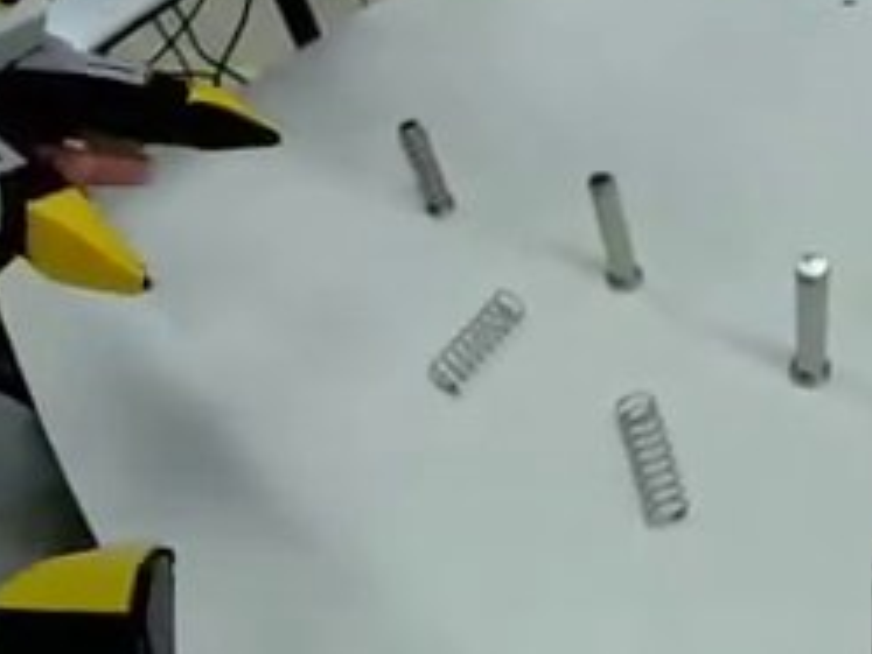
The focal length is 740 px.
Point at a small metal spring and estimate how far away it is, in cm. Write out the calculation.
Location: (499, 316)
Endpoints: (436, 386), (516, 298)
Apparent size = sqrt((516 - 436)^2 + (386 - 298)^2) = 119 px
True size: about 5.7 cm
Depth = focal length * true size / apparent size = 740 * 5.7 / 119 = 35.4 cm
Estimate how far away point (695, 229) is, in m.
0.358
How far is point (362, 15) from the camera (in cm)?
76.0
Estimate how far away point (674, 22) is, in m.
0.547
